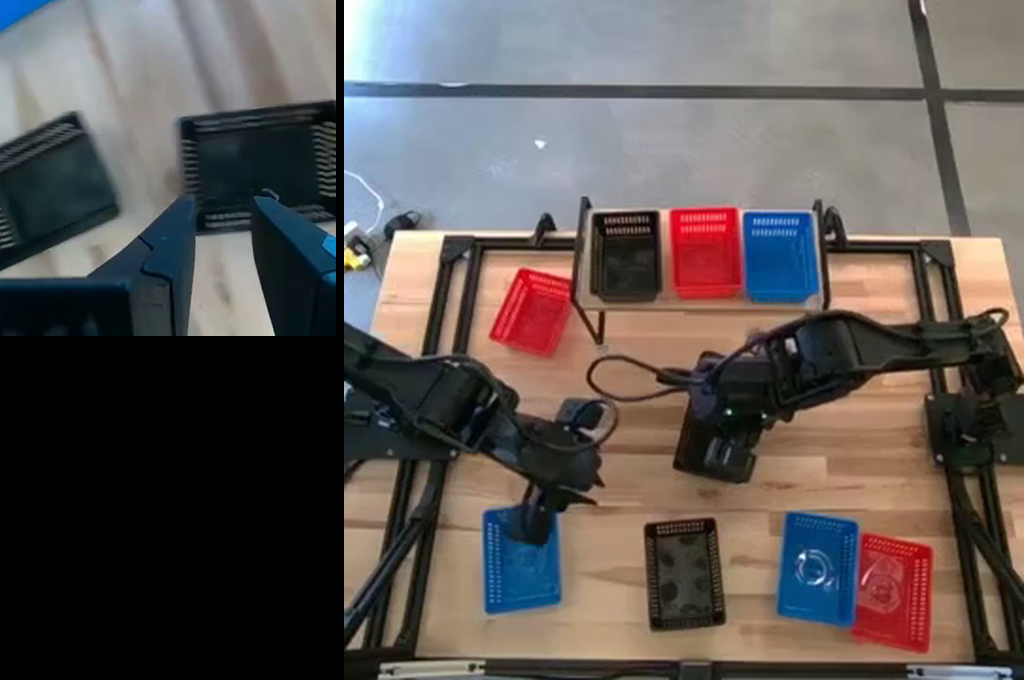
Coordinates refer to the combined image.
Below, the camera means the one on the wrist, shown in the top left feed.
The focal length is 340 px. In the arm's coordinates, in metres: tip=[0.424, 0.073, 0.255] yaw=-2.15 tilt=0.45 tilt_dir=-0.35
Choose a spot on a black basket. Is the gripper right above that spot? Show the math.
Black basket: at (265, 164)
Where the gripper would land: (229, 186)
Offset right in the image ≈ 0.038 m
Offset up in the image ≈ 0.024 m
Image right, in the arm's axes = (cos(yaw), sin(yaw)) = (cos(-2.15), sin(-2.15)) = (-0.547, -0.837)
Image up, in the arm's axes = (-sin(yaw), cos(yaw)) = (0.837, -0.547)
Move = offset right * image right + offset up * image up = 0.038 * (-0.547, -0.837) + 0.024 * (0.837, -0.547) = (-0.001, -0.045) m
Target = tip + move = (0.424, 0.073) + (-0.001, -0.045) = (0.423, 0.028) m
Length of the move = sqrt((-0.001)^2 + (-0.045)^2) = 0.045 m
Lined up (within 0.02 m)? 0.045 >= 0.02, so no
